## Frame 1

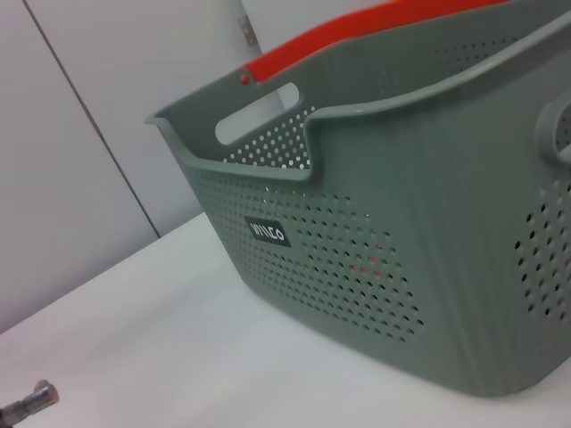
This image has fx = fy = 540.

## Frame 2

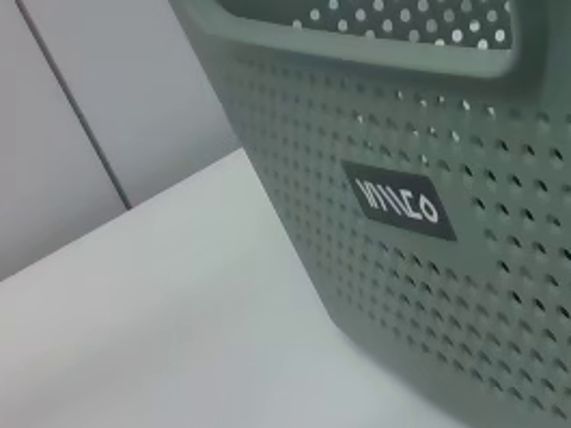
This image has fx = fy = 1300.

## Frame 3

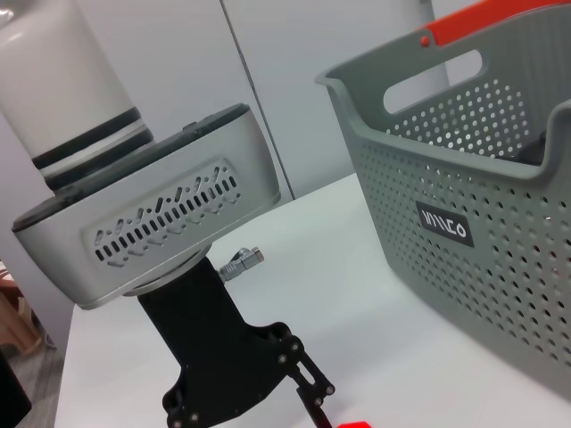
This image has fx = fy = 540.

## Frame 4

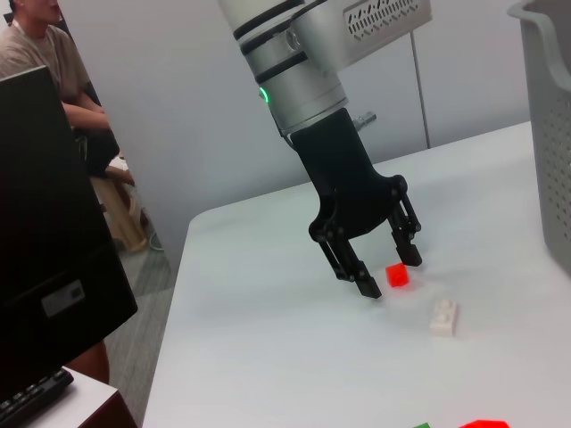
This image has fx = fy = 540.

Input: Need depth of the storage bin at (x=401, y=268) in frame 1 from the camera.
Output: 29.4 cm.
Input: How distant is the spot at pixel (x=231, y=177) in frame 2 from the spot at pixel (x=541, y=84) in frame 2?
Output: 50.1 cm.
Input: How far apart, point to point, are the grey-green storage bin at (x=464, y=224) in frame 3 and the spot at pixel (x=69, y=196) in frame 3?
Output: 21.9 cm.
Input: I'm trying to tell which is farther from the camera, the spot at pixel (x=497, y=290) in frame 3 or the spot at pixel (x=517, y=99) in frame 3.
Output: The spot at pixel (x=517, y=99) in frame 3.
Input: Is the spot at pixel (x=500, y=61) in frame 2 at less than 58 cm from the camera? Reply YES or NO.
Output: YES.
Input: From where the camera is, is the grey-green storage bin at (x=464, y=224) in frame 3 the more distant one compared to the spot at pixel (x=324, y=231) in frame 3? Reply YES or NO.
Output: NO.
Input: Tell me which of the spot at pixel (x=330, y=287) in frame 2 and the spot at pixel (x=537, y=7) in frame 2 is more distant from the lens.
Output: The spot at pixel (x=330, y=287) in frame 2.
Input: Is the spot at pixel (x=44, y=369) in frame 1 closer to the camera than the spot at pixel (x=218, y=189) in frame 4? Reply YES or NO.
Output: YES.
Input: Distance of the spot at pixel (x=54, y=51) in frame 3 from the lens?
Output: 23.5 cm.
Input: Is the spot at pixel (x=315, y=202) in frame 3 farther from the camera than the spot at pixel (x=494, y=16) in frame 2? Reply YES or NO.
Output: YES.
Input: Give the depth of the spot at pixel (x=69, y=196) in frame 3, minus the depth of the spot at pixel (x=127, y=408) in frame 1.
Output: -22.3 cm.
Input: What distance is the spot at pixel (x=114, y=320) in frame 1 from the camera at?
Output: 61.1 cm.
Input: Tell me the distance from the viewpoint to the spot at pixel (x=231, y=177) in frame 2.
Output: 77.8 cm.
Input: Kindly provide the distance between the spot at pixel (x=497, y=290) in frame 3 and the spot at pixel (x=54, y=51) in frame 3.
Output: 26.9 cm.
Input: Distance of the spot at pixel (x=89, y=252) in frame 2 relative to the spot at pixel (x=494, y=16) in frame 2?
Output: 29.3 cm.
